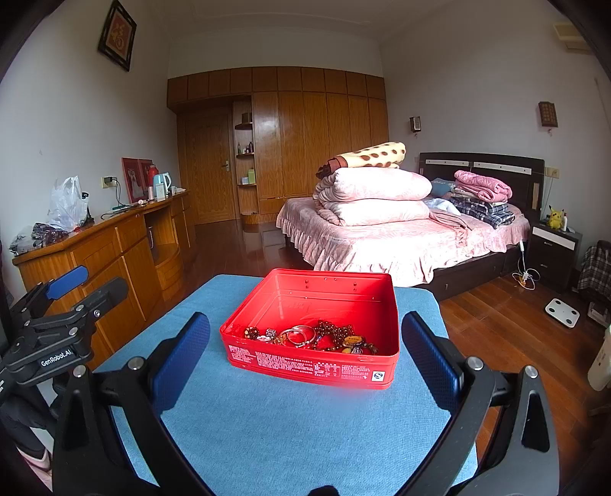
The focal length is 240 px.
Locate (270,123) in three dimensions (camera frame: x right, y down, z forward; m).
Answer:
(-0.526, -1.903, 3.138)

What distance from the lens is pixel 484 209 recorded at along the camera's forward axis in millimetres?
1316

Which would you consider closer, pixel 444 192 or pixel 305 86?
pixel 444 192

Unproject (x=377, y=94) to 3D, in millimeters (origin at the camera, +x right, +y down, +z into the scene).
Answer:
(1245, -2732, 3313)

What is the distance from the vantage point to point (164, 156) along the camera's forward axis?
2.730 metres

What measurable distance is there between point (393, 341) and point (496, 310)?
1390 millimetres

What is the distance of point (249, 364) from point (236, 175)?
3741mm

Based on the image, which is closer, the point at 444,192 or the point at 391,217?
the point at 391,217

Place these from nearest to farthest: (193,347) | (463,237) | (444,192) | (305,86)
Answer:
(193,347) → (463,237) → (444,192) → (305,86)

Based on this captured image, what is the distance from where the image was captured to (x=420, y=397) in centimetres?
23.9

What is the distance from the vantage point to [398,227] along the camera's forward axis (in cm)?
122.4

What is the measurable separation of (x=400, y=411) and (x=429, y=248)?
3.468ft

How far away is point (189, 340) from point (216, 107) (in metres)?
4.236

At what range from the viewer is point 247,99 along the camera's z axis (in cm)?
307.1

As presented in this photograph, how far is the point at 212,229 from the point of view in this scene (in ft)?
11.580

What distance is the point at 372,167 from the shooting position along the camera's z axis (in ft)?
4.020

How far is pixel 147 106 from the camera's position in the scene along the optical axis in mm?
1977
